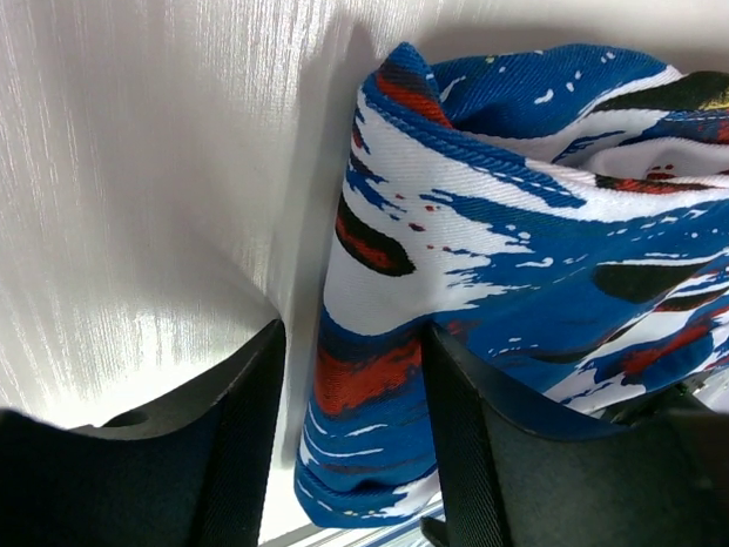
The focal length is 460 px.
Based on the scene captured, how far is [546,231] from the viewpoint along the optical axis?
0.113 meters

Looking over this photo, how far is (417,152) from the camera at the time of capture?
0.095 m

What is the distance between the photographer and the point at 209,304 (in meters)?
0.127

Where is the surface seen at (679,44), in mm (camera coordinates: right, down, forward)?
(108, -79, 157)

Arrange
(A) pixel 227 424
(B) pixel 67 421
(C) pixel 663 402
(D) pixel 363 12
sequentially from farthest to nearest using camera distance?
1. (C) pixel 663 402
2. (B) pixel 67 421
3. (D) pixel 363 12
4. (A) pixel 227 424

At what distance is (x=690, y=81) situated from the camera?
124 millimetres

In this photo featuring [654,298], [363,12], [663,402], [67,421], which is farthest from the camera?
[663,402]

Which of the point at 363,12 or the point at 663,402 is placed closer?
the point at 363,12

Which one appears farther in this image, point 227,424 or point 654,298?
point 654,298

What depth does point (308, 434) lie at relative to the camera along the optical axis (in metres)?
0.161

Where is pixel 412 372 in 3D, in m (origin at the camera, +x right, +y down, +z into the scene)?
(0.015, 0.032, 0.148)

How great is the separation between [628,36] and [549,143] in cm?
6.0

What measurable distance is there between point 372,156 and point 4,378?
104mm

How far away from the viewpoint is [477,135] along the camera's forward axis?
110 millimetres

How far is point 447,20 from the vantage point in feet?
0.361

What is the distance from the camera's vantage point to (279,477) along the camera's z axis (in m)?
0.210

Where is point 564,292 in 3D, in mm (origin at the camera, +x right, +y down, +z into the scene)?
(69, 7, 158)

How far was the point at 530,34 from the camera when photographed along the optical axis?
12.3 cm

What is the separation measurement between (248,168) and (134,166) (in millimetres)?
25

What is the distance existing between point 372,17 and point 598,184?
2.49 inches

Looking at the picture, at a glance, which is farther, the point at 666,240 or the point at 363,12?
the point at 666,240

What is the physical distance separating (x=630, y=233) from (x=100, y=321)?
0.468 feet

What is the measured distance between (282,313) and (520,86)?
0.299 feet
